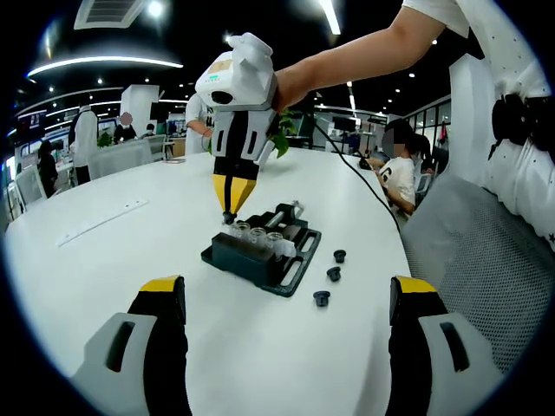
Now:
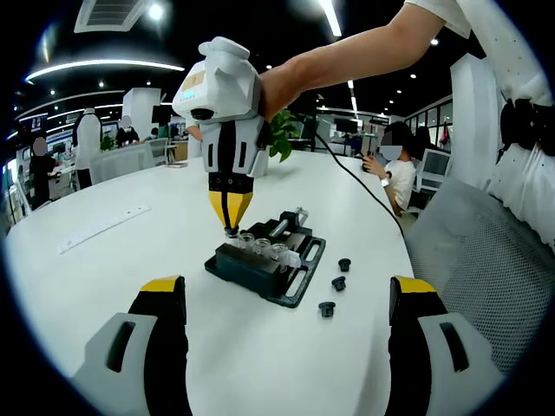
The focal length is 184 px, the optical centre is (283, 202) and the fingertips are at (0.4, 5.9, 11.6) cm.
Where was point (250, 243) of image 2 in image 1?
[245, 232]
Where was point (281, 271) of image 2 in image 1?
[276, 260]
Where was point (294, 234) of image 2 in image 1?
[290, 226]
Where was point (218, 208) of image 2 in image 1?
[220, 193]
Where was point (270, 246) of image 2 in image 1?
[265, 235]
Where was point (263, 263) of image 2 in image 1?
[258, 251]
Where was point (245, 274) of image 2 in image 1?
[241, 262]
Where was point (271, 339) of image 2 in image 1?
[266, 328]
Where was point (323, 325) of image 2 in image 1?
[318, 315]
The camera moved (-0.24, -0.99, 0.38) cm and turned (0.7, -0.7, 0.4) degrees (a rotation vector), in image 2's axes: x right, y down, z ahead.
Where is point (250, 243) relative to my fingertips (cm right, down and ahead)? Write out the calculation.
In image 1: (245, 232)
Lens distortion: small
Corrected for the turn = (245, 232) rotated by (-0.7, 0.7, -0.4) degrees = (247, 234)
Shift in y = 234 - 243 = -9 px, too small to triangulate
Estimated depth ~ 21.9 cm
Right of the camera ~ -4.1 cm
Down from the camera ~ 5.2 cm
Offset = (right, down, depth) - fingertips = (-4.1, 5.2, 21.9) - (0.4, 5.9, 11.6) = (-4.5, -0.7, 10.3) cm
Between the fingers? no
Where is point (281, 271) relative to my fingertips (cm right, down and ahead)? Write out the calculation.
In image 1: (276, 260)
Lens distortion: small
Corrected for the turn = (276, 260) rotated by (-0.7, 0.7, -0.4) degrees = (279, 262)
Shift in y = 262 - 271 = -9 px, too small to triangulate
Estimated depth ~ 20.5 cm
Right of the camera ~ -0.3 cm
Down from the camera ~ 8.2 cm
Offset = (right, down, depth) - fingertips = (-0.3, 8.2, 20.5) - (0.4, 5.9, 11.6) = (-0.7, 2.3, 8.9) cm
Between the fingers? no
